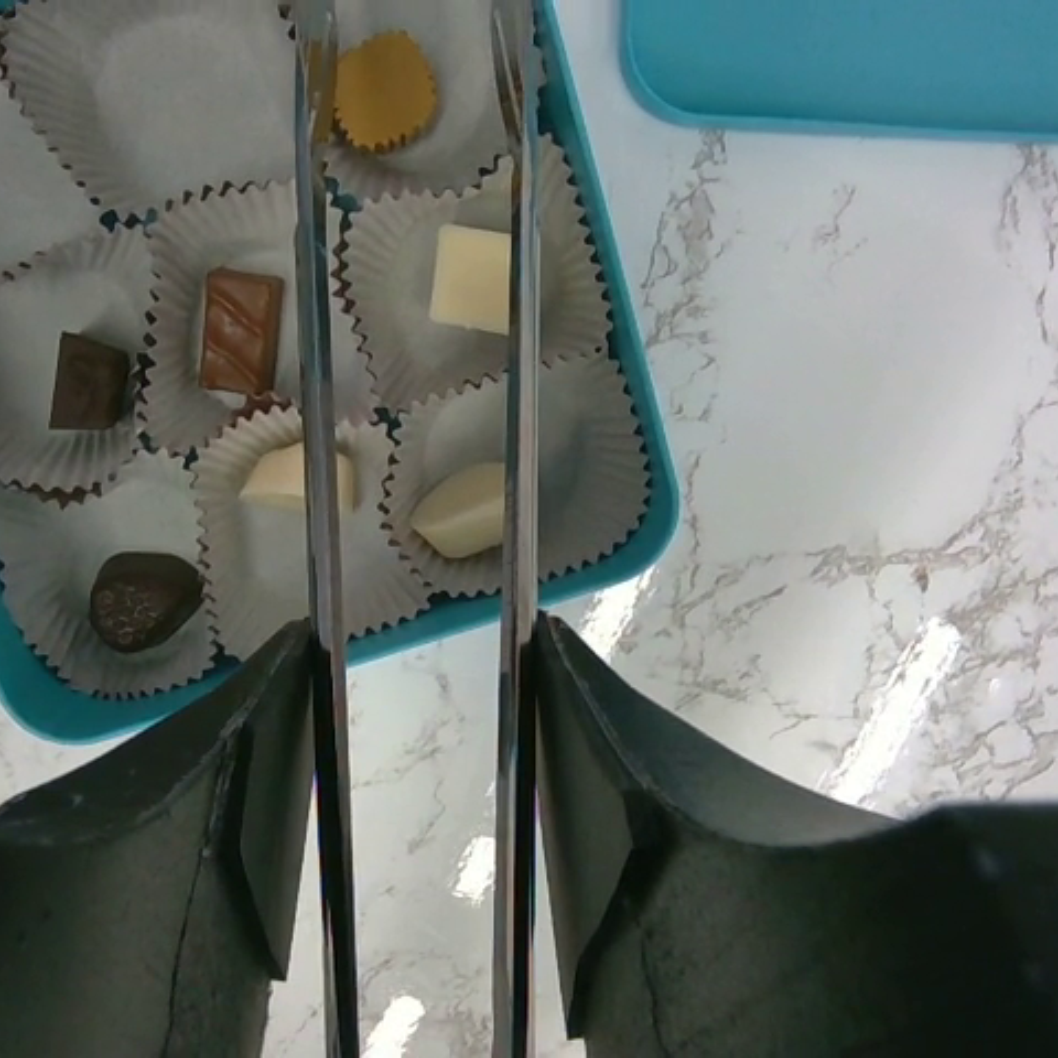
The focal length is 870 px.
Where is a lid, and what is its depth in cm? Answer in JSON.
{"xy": [920, 67], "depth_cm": 24.9}
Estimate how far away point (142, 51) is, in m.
0.237
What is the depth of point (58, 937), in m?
0.052
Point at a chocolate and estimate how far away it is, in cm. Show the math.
Position in the image: (146, 594)
Edge pixels: (101, 635), (179, 558)
Apparent size = sqrt((179 - 101)^2 + (635 - 558)^2) = 110 px
Real size: about 3.2 cm
Depth = focal length * real size / apparent size = 870 * 3.2 / 110 = 25.3 cm
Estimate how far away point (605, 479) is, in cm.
25.9
